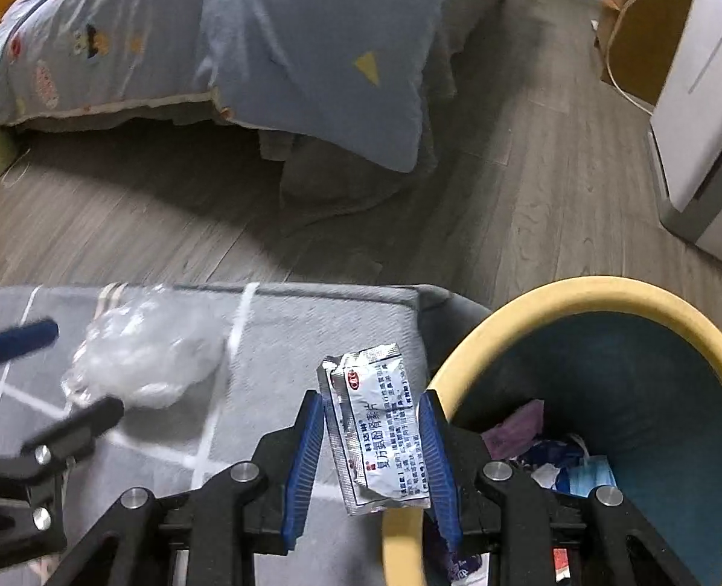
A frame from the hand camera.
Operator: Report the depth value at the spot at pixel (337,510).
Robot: about 0.161 m
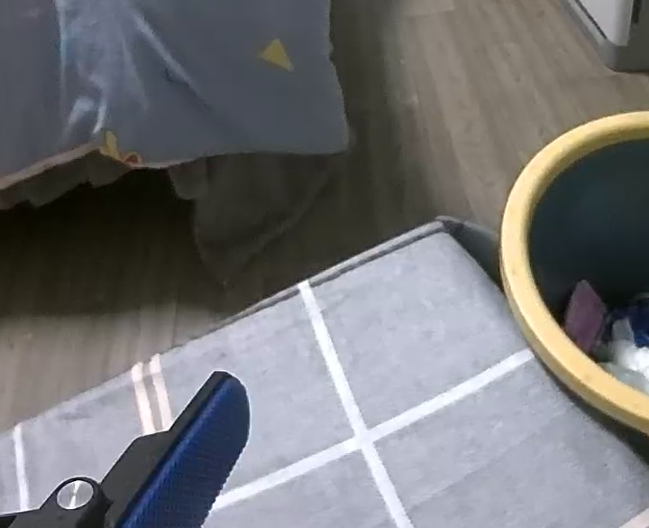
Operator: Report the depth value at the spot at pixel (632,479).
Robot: about 0.240 m
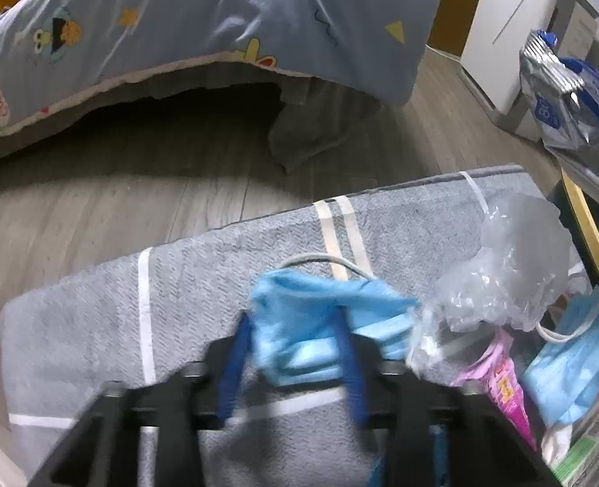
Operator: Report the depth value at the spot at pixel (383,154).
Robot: about 0.525 m
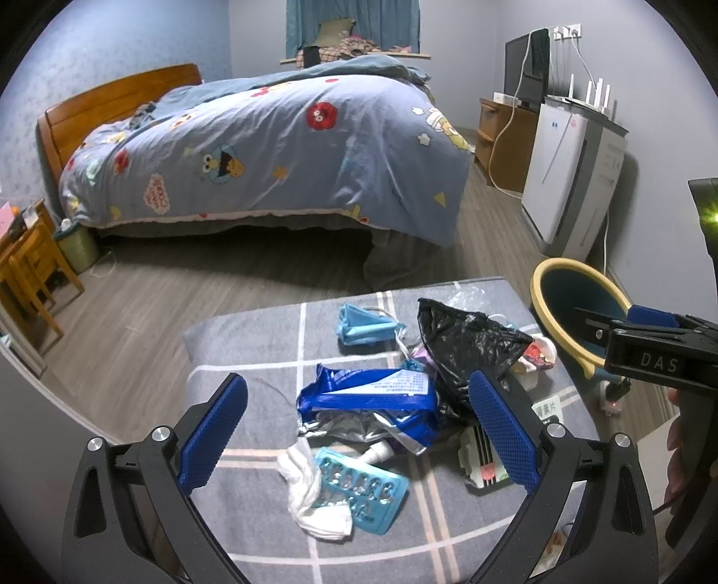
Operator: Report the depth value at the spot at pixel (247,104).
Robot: about 0.573 m
